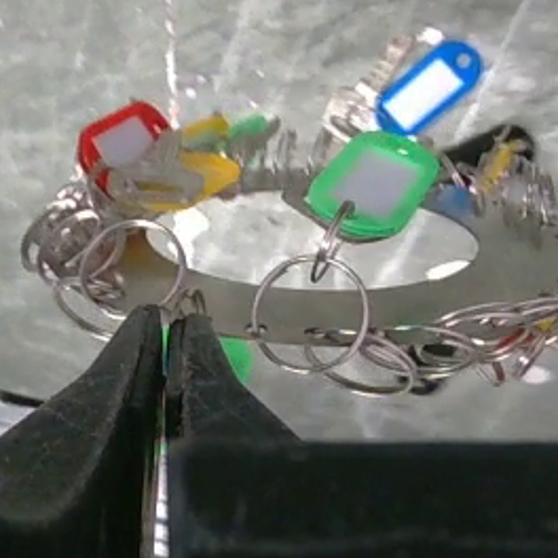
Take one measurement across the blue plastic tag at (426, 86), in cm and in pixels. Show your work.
True size ≈ 2.2 cm
Edge pixels: (410, 67), (445, 109)
Size in pixels = √((445 − 410)² + (109 − 67)²) = 55 px
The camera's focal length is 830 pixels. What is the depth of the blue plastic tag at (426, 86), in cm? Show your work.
Depth = focal length × true size / size in pixels = 830 × 2.2 / 55 = 33.2 cm
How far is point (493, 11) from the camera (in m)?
0.322
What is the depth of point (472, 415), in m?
0.394
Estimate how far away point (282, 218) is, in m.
0.390
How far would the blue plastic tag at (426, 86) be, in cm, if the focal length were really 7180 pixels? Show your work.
Depth = focal length × true size / size in pixels = 7180 × 2.2 / 55 = 287.2 cm
